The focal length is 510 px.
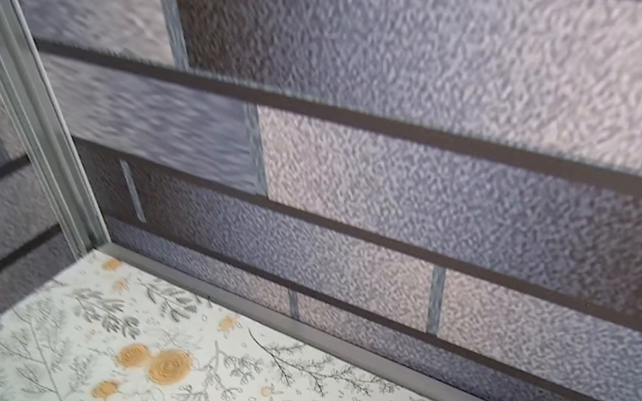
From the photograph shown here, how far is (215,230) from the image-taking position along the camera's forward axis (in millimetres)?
529

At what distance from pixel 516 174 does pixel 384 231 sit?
0.118 metres

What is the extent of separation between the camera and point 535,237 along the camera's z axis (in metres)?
0.343

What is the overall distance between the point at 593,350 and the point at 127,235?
0.514 metres

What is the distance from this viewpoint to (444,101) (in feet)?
1.120

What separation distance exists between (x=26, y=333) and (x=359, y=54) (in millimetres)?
405

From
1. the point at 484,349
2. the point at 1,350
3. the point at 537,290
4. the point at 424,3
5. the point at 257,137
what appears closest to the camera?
the point at 424,3

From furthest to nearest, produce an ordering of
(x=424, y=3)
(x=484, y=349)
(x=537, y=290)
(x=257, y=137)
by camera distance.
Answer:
(x=257, y=137) > (x=484, y=349) > (x=537, y=290) > (x=424, y=3)

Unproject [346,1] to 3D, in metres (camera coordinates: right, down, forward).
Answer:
(0.019, -0.116, 0.351)

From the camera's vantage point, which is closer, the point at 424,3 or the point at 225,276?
the point at 424,3

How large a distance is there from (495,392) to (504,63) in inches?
10.24

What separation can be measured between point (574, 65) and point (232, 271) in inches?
14.78

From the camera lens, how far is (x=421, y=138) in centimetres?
36.0

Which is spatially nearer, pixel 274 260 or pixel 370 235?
pixel 370 235

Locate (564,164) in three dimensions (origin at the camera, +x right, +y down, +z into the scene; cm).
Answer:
(15.4, -2.0, 31.4)

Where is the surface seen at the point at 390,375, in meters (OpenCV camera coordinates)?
(0.065, 0.150, 0.443)

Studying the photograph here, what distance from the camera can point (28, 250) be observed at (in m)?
0.614

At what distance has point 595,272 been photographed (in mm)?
329

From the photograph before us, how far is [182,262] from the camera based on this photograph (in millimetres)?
585

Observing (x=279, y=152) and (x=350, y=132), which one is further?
(x=279, y=152)

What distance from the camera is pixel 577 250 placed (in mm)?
330

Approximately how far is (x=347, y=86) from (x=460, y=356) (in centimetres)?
23.1

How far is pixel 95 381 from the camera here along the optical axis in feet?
1.475
